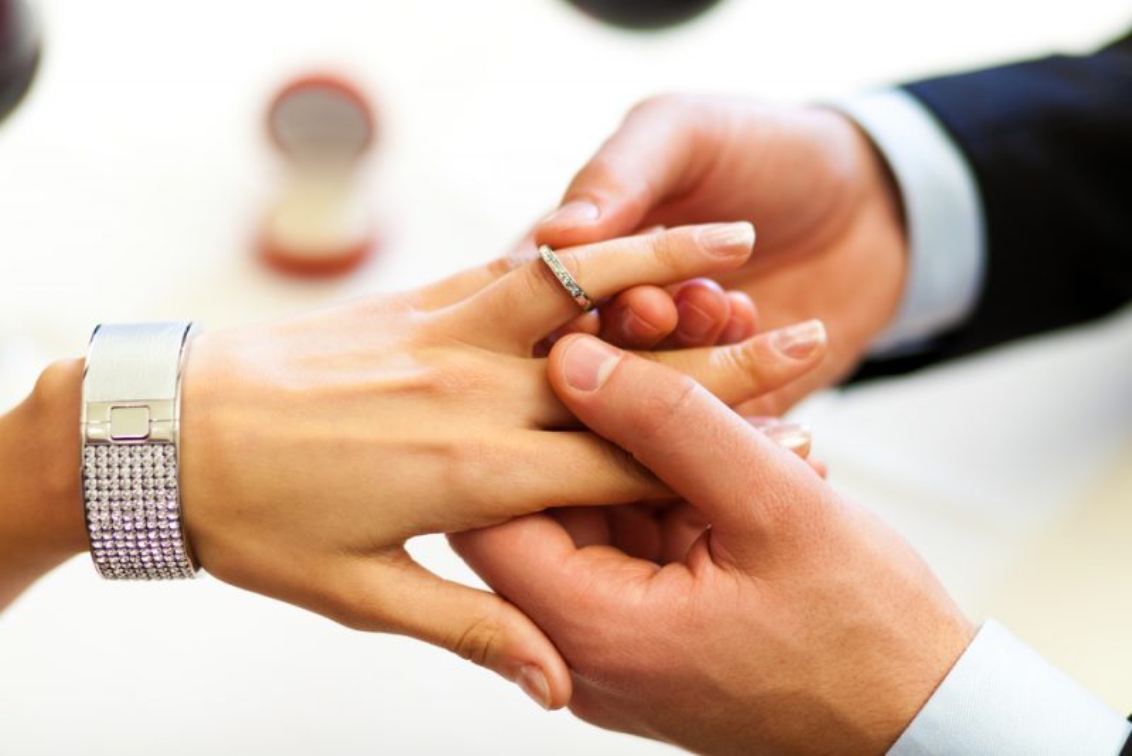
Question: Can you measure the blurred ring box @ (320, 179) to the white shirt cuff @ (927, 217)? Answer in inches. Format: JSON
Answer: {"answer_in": 7.9}

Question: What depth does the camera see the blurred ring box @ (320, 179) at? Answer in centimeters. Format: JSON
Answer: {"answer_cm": 63.0}

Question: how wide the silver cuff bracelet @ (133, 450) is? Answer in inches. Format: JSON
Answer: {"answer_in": 0.9}

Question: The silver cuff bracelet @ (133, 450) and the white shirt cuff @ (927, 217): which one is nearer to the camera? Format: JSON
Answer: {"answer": "silver cuff bracelet"}

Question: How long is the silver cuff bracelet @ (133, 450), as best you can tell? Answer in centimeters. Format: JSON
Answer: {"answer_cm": 6.2}

